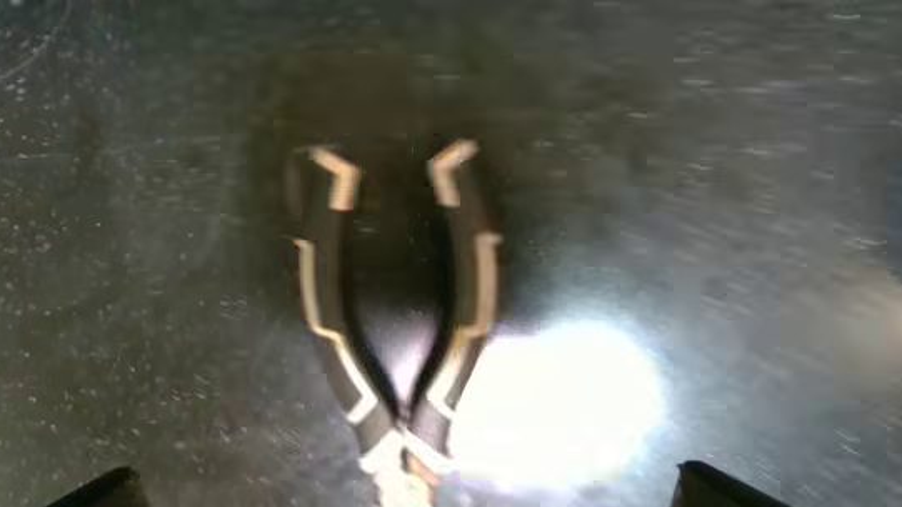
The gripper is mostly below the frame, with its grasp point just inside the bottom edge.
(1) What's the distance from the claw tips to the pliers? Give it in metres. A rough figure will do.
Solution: 0.07 meters.
